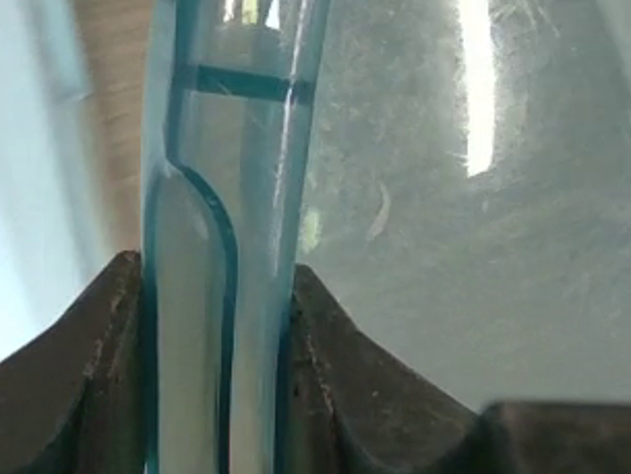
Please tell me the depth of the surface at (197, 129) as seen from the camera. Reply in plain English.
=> Approximately 121 mm.
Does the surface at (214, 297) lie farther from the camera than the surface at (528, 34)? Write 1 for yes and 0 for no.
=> 0
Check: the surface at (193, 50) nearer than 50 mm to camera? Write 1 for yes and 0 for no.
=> 0
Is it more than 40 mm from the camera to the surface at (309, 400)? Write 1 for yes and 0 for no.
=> 1
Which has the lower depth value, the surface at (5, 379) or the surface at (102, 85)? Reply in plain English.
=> It looks like the surface at (5, 379) is nearer.
